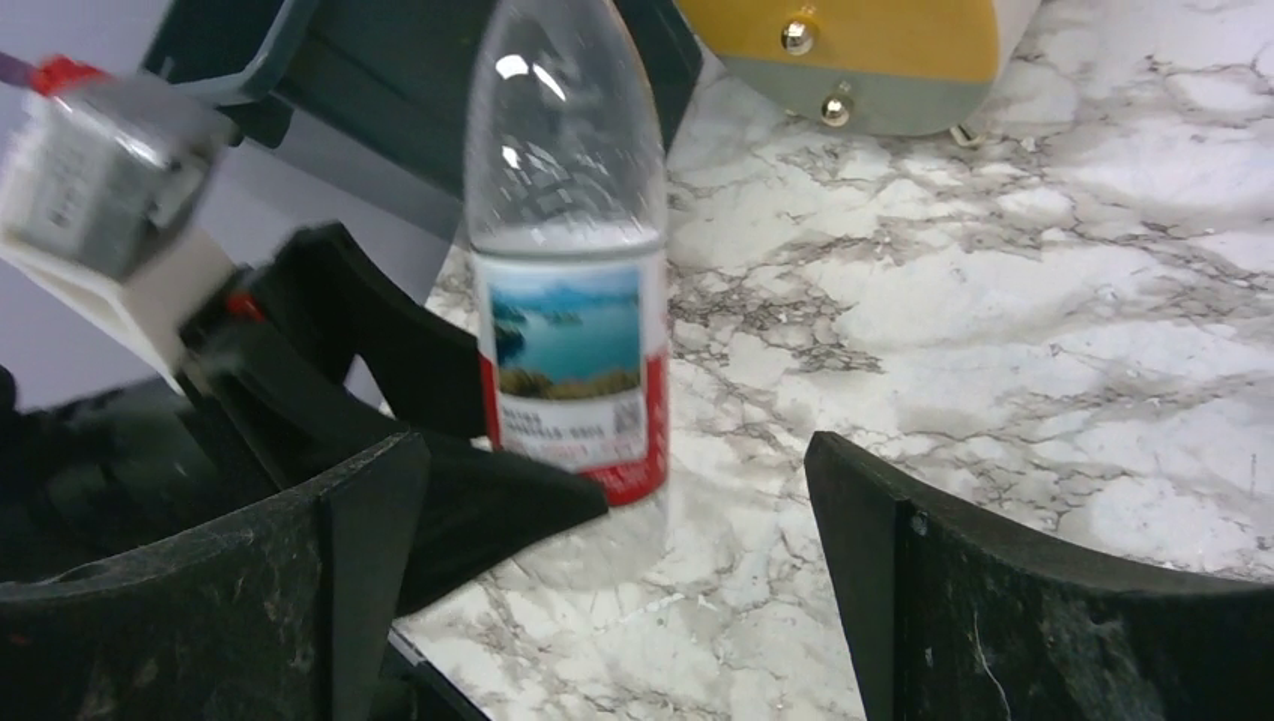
Picture a shutter sliding up over the image from the bottom. Which gets covered first: the bottle at 564,149 or the label at 573,334?
the label
With y measured downward from the top of the image, whose center has the higher y number, the bottle at 564,149 or the label at 573,334?
the label
